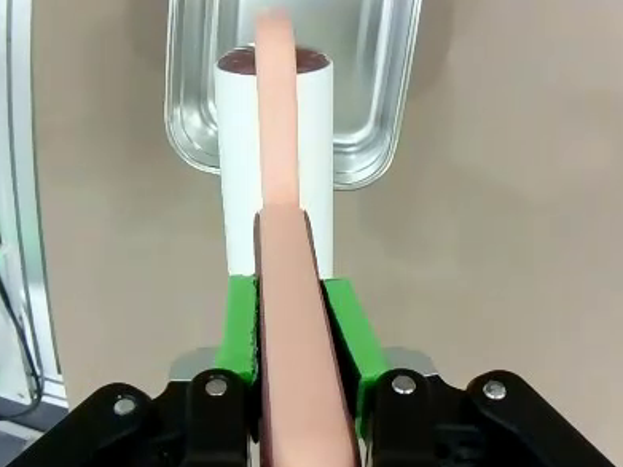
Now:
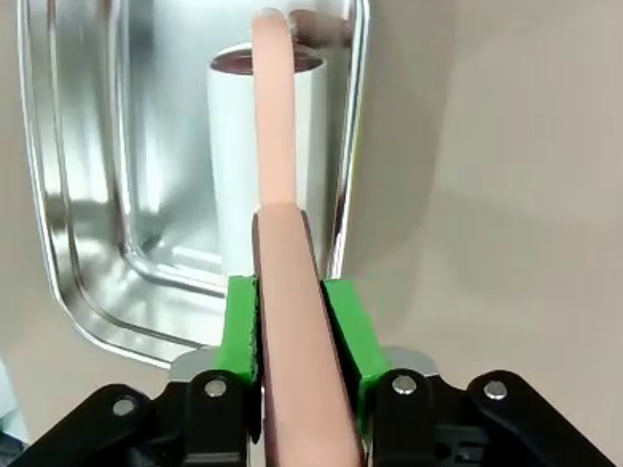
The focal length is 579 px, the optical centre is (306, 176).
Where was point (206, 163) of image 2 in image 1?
hidden
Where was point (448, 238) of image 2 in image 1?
[458, 84]
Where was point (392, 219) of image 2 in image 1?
[419, 70]
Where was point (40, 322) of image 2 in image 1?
[99, 202]
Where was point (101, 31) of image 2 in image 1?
out of view
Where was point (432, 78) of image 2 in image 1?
out of view
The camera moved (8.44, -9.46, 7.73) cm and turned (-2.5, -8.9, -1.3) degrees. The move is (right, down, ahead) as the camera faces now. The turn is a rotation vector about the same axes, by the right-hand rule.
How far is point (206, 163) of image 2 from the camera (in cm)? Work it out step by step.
In image 1: hidden, so can't triangulate
Depth by eye ≈ 25.8 cm
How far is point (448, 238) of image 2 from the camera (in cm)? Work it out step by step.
In image 1: (458, 84)
Lens distortion: small
Corrected for the turn = (458, 84) rotated by (2.5, 8.9, 1.3) degrees = (563, 57)
Disparity in y = 57 - 238 = -181 px
Pixels from centre = 57 - 176 = -119 px
Depth = (focal length × move down - pixels from centre × move ahead) / disparity = (579 × (-9.46) - (-119) × 7.73) / (-181) = (-5477.34 - (-919.87)) / (-181) = -4557.47 / (-181) = 25.2 cm
